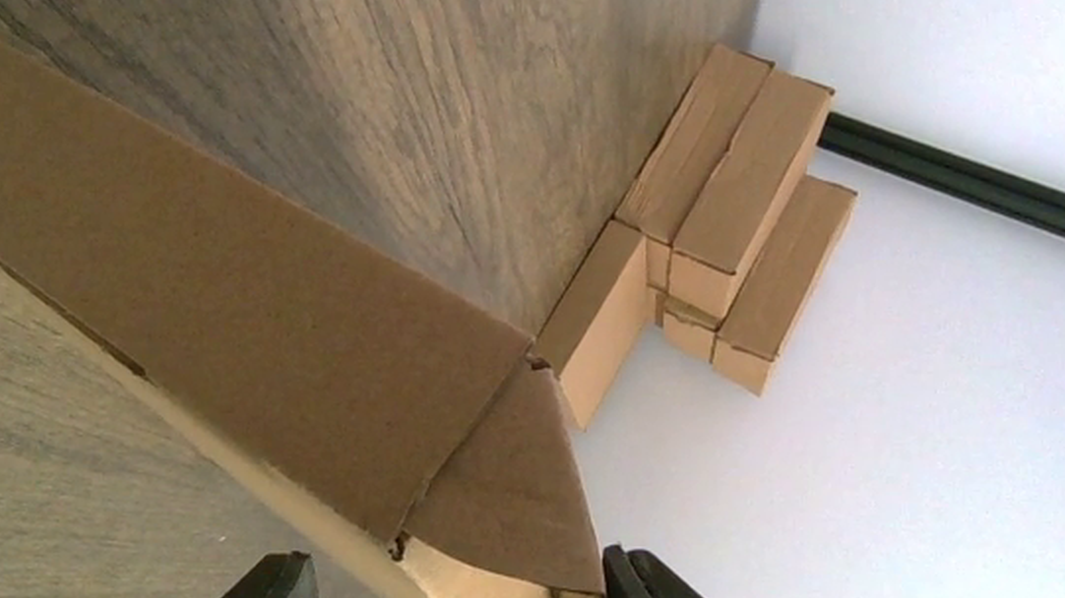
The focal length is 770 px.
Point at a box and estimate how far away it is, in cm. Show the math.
Location: (766, 311)
Edges: (732, 377), (829, 184)
Apparent size = √((829 - 732)² + (377 - 184)²) = 216 px
True size ≈ 19.5 cm
Depth = focal length × true size / apparent size = 770 × 19.5 / 216 = 69.5 cm
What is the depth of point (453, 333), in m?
0.096
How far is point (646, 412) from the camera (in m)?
0.775
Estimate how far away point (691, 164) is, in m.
0.618
